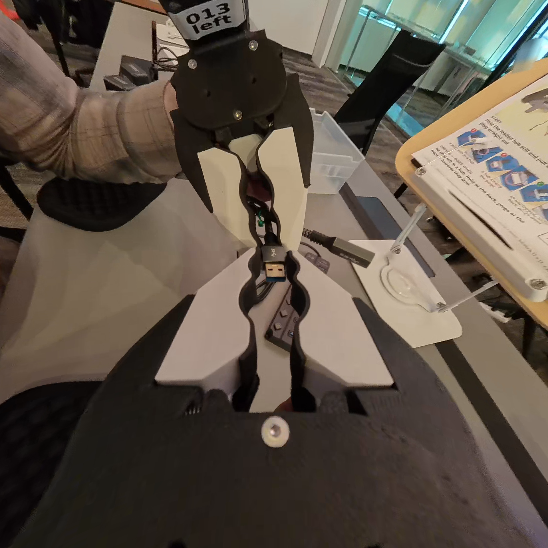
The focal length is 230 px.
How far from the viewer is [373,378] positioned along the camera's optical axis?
0.065 metres

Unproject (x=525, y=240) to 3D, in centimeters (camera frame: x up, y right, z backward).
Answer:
(3.7, 27.5, -25.2)

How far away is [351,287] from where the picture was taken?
1.341 feet

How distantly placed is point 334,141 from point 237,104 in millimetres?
502

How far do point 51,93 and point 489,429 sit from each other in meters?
0.718

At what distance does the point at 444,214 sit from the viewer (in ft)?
1.030

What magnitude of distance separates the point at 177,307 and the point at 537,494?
498 millimetres

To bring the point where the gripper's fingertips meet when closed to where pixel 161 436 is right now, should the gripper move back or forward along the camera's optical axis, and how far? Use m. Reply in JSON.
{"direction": "back", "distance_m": 0.104}

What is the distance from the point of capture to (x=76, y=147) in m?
0.308

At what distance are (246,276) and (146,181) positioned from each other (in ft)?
1.067

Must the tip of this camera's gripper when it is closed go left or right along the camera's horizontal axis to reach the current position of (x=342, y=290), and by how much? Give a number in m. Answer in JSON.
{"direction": "right", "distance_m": 0.029}

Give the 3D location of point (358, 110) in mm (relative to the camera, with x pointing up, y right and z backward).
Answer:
(835, 433, -1173)

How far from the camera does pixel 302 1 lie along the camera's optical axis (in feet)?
12.145

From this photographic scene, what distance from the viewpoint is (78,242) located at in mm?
323

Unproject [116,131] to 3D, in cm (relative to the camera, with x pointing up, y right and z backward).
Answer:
(17.6, -19.5, -28.5)

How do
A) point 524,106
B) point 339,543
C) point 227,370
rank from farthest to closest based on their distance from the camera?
point 524,106 > point 227,370 > point 339,543

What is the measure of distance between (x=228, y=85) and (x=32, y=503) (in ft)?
1.093

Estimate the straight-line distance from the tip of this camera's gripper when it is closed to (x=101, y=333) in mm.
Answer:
246

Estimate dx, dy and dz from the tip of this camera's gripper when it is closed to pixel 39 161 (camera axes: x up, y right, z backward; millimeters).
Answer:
(139, -319, -161)

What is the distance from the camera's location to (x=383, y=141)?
2948 mm

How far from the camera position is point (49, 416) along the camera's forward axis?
0.666ft

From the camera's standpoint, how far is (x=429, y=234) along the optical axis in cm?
197.6

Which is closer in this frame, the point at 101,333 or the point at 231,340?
the point at 231,340

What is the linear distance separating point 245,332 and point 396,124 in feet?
14.308

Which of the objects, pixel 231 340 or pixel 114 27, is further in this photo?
pixel 114 27

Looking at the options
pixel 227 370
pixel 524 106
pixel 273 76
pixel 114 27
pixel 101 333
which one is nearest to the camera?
pixel 227 370
